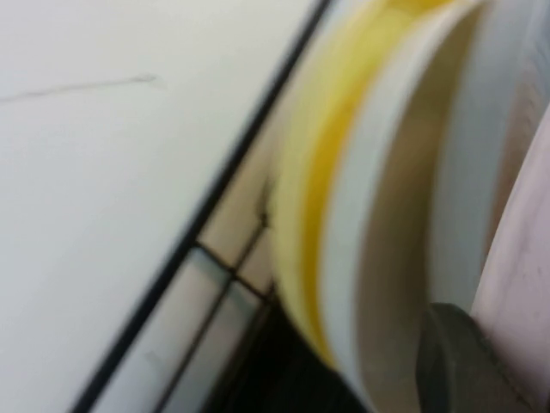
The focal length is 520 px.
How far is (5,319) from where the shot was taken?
230 mm

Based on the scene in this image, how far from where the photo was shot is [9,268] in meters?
0.228

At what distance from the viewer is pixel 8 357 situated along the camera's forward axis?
0.770 feet

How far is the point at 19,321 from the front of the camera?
236 millimetres

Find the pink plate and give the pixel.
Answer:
(526, 285)

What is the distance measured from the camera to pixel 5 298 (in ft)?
0.749

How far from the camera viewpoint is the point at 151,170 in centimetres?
27.1

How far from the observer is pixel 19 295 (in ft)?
0.765
